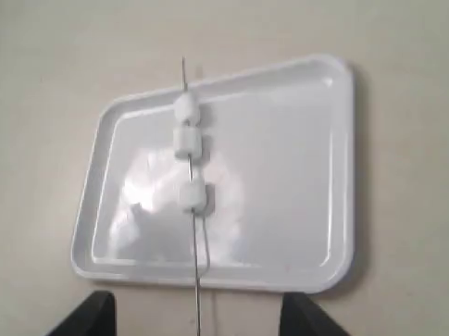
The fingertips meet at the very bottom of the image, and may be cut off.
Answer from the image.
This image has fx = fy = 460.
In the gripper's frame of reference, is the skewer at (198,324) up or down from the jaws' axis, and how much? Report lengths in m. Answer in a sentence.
The up/down move of the end effector in its own frame that lines it up with the skewer at (198,324) is 0.138 meters down.
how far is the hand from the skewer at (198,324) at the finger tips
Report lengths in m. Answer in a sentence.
Distance from the claw tips to the skewer at (198,324) is estimated at 0.236 meters.
